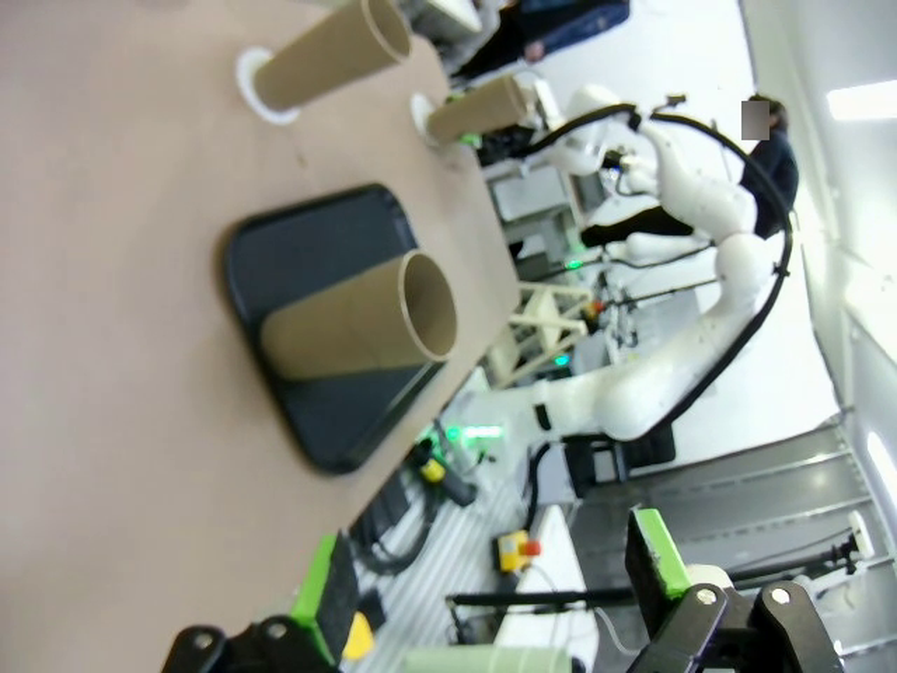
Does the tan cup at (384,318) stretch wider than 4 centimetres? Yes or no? Yes
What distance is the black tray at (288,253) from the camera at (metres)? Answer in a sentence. The distance between the lens and the black tray at (288,253) is 0.48 metres.
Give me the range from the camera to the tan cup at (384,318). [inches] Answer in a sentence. From the viewpoint of this photo, the tan cup at (384,318) is 14 inches away.
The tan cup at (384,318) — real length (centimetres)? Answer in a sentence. At its longest, the tan cup at (384,318) measures roughly 17 centimetres.
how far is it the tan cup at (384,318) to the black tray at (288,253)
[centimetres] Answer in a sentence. The distance separating the tan cup at (384,318) and the black tray at (288,253) is roughly 18 centimetres.
